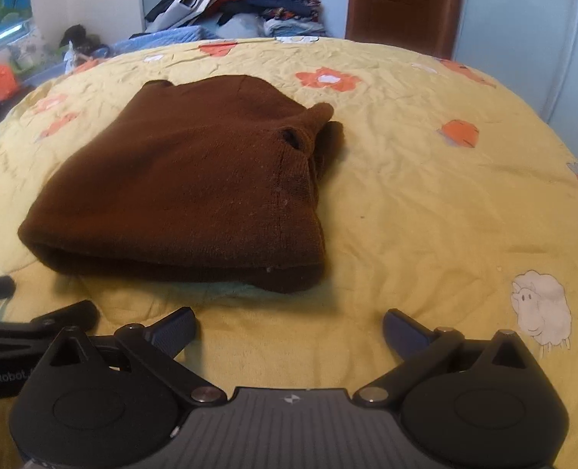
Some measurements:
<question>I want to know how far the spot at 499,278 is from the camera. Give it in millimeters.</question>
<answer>156 mm</answer>
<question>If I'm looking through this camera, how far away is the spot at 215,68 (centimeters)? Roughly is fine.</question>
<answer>42 cm</answer>
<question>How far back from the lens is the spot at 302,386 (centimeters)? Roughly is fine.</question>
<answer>12 cm</answer>
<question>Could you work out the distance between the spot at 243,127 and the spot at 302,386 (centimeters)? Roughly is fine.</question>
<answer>16 cm</answer>
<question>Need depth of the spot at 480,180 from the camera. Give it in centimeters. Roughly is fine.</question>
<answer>23 cm</answer>
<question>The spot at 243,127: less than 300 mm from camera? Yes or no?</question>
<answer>yes</answer>
